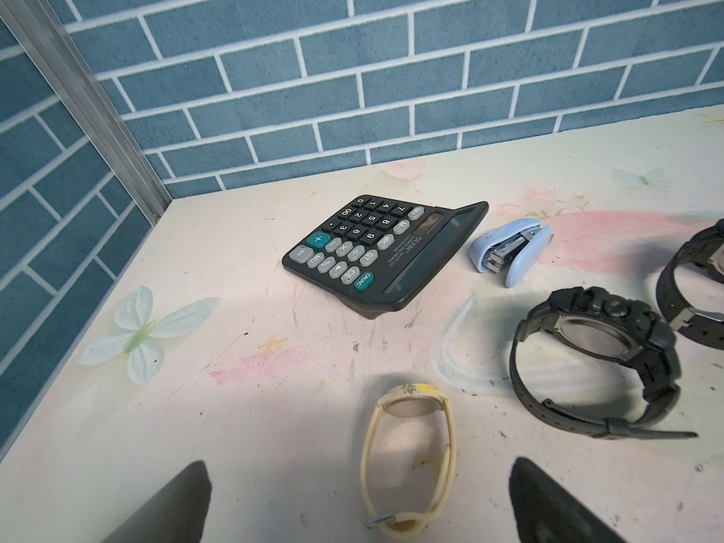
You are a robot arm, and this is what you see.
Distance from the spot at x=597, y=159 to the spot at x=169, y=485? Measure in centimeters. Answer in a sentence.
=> They're about 42.0 cm apart.
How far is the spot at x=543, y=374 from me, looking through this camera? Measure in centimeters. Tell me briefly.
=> Estimated at 17.7 cm.
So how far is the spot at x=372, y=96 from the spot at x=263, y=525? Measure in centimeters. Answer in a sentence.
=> That's roughly 39.3 cm.
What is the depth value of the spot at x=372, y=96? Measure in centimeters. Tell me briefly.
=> Estimated at 37.4 cm.
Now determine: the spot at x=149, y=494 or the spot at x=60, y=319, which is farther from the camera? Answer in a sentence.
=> I think the spot at x=60, y=319.
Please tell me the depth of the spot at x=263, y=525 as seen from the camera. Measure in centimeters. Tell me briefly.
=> Close to 14.3 cm.
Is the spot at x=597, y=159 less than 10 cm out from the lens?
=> No
